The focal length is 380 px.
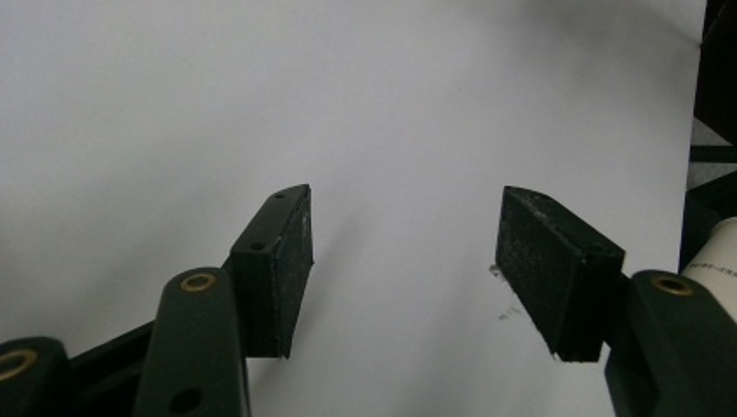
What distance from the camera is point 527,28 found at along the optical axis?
0.250 metres

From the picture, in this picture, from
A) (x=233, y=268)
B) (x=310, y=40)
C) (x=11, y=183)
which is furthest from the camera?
(x=310, y=40)

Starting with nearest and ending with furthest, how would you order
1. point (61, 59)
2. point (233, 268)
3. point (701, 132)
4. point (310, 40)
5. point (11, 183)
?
point (233, 268), point (11, 183), point (61, 59), point (310, 40), point (701, 132)

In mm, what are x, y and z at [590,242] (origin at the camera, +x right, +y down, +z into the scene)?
(44, 7, 75)

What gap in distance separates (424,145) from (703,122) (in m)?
1.466

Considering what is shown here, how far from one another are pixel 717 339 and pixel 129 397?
92 mm

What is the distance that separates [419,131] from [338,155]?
0.047 m

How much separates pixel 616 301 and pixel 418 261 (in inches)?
3.74

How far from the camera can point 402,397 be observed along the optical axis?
0.141 meters

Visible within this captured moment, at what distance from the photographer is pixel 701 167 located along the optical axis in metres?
1.249

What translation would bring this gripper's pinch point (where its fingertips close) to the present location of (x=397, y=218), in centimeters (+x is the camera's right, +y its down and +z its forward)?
(0.3, 0.2, 5.7)

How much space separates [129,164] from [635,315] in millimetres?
163

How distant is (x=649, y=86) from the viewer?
0.267 meters

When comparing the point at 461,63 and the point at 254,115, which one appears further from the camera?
the point at 461,63

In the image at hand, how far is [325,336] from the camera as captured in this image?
0.141 metres

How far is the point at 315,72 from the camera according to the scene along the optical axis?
186mm

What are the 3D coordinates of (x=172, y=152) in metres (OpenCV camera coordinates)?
(-0.078, -0.023, 0.150)

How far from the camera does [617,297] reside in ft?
0.238

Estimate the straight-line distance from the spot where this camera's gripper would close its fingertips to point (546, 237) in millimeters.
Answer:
41

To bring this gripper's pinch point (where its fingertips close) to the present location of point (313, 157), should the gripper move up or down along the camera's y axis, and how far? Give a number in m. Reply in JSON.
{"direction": "up", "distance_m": 0.025}

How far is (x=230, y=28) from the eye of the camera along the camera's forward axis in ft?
0.593

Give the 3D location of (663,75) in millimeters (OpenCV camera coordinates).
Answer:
(218, -99, 276)

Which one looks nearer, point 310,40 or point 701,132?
point 310,40

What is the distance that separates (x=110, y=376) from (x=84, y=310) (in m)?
0.079

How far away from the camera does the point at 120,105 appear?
15.1 cm

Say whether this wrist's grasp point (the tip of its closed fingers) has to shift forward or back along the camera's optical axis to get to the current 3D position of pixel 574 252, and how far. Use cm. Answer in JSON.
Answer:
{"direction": "back", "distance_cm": 3.9}

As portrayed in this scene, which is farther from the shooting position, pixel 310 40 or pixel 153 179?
pixel 310 40
